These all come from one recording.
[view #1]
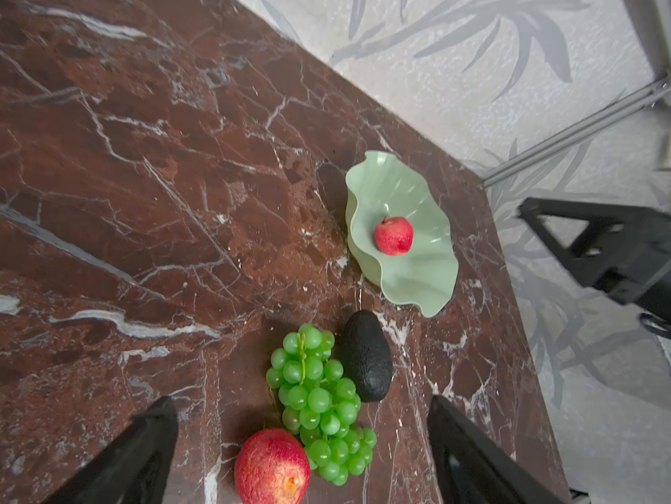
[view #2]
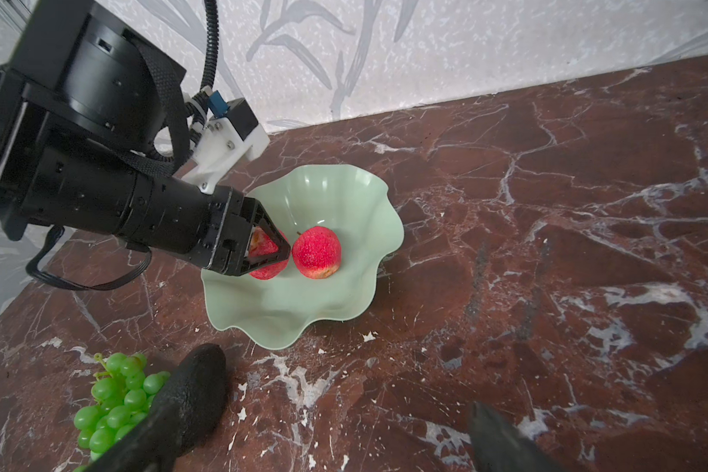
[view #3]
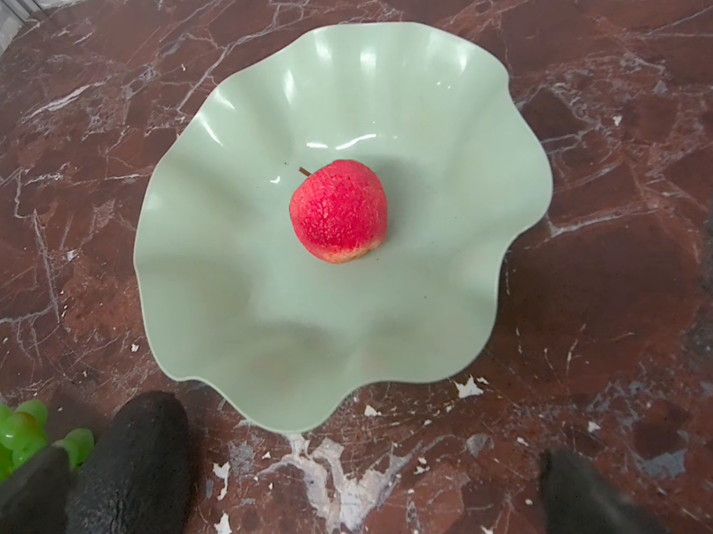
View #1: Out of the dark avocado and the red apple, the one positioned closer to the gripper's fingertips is the red apple.
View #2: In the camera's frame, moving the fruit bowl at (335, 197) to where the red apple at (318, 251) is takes 0.8 inches to the left, 2.5 inches down and 2.3 inches back.
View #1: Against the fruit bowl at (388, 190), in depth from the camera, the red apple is closer.
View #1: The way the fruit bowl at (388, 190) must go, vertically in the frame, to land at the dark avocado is down.
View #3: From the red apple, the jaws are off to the left as seen in the photo.
